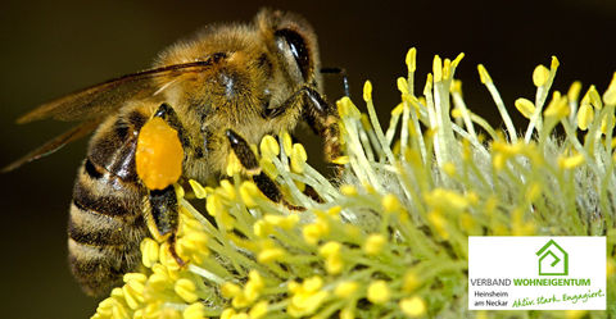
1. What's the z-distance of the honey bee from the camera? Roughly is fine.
It's 0.05 m away.
